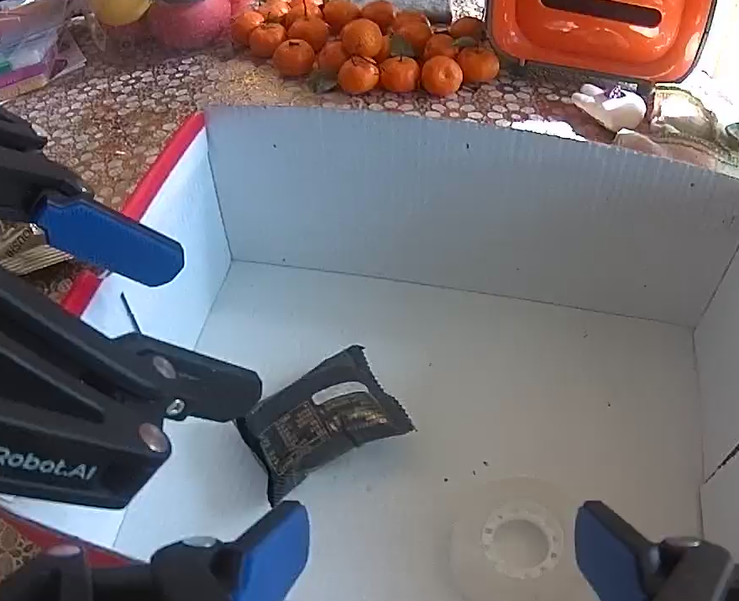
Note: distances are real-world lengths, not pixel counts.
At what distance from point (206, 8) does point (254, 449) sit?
0.455 metres

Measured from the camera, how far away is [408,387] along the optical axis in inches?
12.11

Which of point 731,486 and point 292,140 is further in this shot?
point 292,140

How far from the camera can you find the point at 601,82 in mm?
503

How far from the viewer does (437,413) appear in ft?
0.974

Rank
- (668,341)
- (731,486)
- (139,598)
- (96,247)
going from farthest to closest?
(668,341) > (731,486) > (96,247) > (139,598)

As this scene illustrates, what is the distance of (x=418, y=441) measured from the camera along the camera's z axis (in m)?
0.287

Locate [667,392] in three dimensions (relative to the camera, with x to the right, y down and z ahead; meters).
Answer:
(0.155, 0.046, 0.299)

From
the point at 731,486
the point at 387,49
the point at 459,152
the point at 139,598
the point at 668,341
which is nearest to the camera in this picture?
the point at 139,598

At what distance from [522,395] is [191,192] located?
0.632 feet

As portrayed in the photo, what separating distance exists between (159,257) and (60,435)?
0.099 m

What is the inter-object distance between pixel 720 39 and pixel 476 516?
1.506 m

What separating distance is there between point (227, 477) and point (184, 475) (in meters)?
0.022

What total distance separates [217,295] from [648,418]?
9.60 inches

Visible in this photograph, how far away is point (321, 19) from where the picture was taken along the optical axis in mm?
569

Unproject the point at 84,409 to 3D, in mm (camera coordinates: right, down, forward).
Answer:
(-55, 19, 110)

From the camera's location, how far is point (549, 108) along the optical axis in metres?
0.484

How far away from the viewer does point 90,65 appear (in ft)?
1.917

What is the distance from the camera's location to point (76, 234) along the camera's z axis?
0.168 metres

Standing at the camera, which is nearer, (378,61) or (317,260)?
(317,260)

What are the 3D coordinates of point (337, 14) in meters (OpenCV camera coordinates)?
(-0.037, -0.277, 0.563)

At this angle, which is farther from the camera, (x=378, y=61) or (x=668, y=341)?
(x=378, y=61)

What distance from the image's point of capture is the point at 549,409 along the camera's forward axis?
0.968 ft
